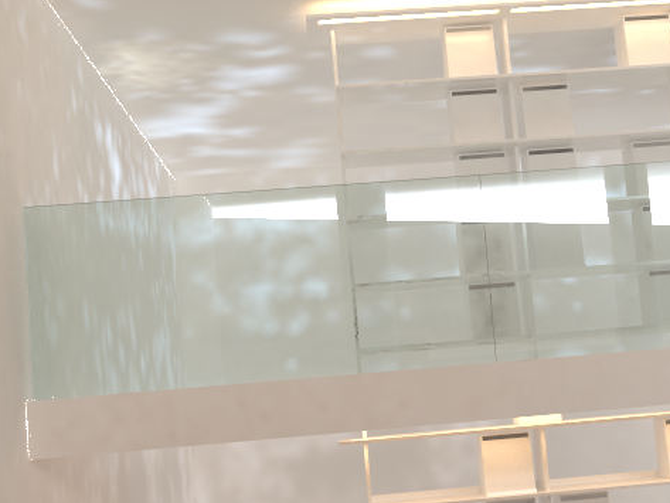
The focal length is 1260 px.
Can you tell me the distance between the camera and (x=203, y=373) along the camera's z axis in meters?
4.99

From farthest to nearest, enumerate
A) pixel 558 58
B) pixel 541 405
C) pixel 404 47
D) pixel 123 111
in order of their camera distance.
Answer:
pixel 123 111 > pixel 558 58 > pixel 404 47 > pixel 541 405

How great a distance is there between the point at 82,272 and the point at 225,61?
2.39 meters

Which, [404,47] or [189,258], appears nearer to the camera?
[189,258]

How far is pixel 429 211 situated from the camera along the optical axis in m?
5.07

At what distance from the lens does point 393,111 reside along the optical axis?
28.2 ft

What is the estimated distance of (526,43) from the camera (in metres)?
7.13

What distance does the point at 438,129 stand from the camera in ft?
30.4

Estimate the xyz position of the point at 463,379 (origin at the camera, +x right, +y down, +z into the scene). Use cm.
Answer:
(50, 50, 488)

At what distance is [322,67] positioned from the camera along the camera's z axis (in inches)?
290

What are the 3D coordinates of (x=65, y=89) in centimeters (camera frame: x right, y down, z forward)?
(-129, -78, 618)

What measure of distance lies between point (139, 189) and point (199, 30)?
2137 millimetres

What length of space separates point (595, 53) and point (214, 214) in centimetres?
330

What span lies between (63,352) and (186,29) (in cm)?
214

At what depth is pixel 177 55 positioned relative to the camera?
6.93 metres

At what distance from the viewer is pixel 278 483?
1010cm

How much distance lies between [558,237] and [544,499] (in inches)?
65.5

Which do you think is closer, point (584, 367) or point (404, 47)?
point (584, 367)

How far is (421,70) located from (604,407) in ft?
10.6

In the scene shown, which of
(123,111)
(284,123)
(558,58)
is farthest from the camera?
(284,123)

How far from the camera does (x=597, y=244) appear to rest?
5053 millimetres

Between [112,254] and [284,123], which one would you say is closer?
[112,254]

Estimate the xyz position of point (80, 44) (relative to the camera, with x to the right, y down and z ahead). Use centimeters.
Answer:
(-131, -106, 661)
